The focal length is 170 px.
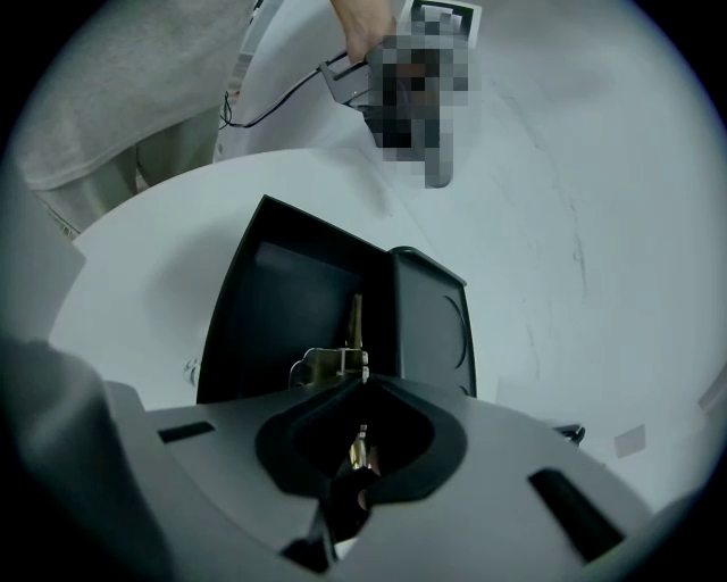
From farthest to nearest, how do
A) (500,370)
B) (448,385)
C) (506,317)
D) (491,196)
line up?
1. (500,370)
2. (506,317)
3. (491,196)
4. (448,385)

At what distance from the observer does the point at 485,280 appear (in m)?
0.350

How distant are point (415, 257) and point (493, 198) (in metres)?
0.255

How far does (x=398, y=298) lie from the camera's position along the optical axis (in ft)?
0.462

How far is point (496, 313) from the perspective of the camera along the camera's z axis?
37.6cm

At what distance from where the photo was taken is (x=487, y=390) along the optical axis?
40.1 centimetres

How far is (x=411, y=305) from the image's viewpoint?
14.9 cm

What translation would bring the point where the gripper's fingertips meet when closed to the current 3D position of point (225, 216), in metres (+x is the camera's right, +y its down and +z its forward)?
(-0.128, -0.124, 0.024)

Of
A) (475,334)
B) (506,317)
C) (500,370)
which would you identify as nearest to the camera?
(506,317)

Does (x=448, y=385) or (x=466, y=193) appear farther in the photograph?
(x=466, y=193)

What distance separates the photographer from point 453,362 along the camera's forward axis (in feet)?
0.564

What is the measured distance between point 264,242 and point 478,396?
539mm

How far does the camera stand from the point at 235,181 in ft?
0.469

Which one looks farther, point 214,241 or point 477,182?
point 477,182

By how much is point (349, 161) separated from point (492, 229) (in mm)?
309

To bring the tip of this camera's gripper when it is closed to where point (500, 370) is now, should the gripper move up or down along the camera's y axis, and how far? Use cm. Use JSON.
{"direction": "down", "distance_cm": 21.9}

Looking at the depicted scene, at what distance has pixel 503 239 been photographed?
282 millimetres

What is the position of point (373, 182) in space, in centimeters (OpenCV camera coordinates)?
(1.6, -21.7, 31.1)

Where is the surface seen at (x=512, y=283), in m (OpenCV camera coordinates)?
(0.332, -0.016, 0.317)

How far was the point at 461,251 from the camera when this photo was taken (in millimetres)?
346

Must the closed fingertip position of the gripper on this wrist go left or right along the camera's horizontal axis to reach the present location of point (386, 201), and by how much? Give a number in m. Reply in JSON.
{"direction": "right", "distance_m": 0.050}

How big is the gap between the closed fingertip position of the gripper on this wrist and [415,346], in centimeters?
5.8

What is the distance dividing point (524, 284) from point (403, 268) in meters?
0.352

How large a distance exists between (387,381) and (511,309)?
0.430 metres

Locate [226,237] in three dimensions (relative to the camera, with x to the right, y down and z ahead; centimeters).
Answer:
(-12.7, -4.9, 12.9)
